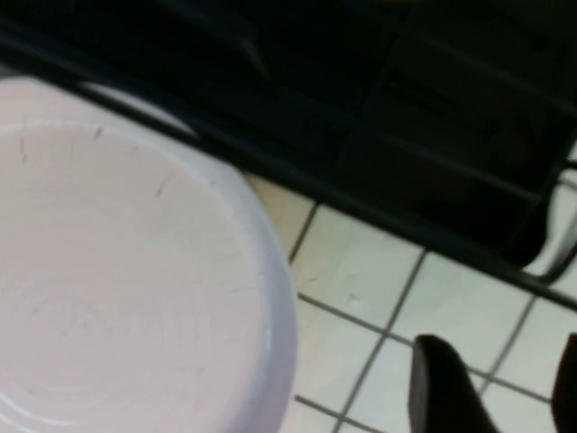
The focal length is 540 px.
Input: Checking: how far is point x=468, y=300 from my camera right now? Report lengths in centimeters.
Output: 25.5 cm.
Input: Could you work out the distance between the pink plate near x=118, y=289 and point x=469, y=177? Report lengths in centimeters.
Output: 16.1 cm.
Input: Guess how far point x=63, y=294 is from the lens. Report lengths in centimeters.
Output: 24.9 cm.
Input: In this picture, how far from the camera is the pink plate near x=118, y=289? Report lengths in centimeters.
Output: 24.9 cm.
